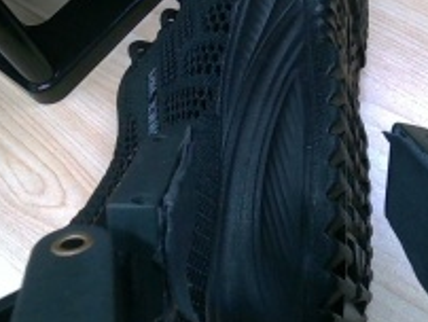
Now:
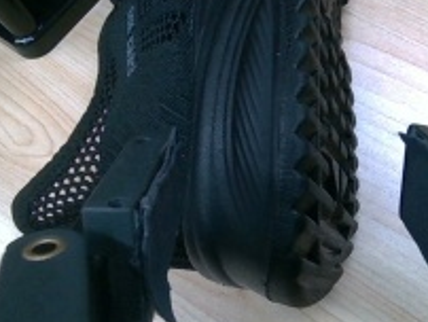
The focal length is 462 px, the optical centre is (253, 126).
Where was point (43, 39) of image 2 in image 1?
[59, 85]
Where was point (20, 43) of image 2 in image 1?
[36, 90]
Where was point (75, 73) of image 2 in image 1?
[89, 121]
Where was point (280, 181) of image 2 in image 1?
[308, 277]
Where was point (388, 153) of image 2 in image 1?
hidden
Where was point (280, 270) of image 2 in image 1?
out of view
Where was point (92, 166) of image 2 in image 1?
hidden
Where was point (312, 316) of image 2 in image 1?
out of view
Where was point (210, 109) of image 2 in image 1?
[238, 195]
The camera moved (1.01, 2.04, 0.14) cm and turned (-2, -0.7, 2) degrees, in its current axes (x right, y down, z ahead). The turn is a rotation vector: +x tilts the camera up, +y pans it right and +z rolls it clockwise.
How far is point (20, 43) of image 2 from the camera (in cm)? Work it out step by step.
Same point in image 1: (36, 90)
Lens distortion: small
With the camera's turn undone = (36, 90) rotated by (2, 0.7, -2) degrees = (41, 81)
Parallax in y = 81 - 43 = 38 px
Pixels from centre = 81 - 126 = -45 px
Depth = (focal length * move down - pixels from centre * move ahead) / parallax = (462 * 2.04 - (-45) * 0.14) / 38 = (942.48 - (-6.3)) / 38 = 948.78 / 38 = 25.0 cm
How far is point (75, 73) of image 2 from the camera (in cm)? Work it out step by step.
Same point in image 1: (89, 121)
Lens distortion: small
With the camera's turn undone = (89, 121) rotated by (2, 0.7, -2) degrees = (95, 111)
Parallax in y = 111 - 73 = 38 px
Pixels from centre = 111 - 126 = -15 px
Depth = (focal length * move down - pixels from centre * move ahead) / parallax = (462 * 2.04 - (-15) * 0.14) / 38 = (942.48 - (-2.1)) / 38 = 944.58 / 38 = 24.9 cm
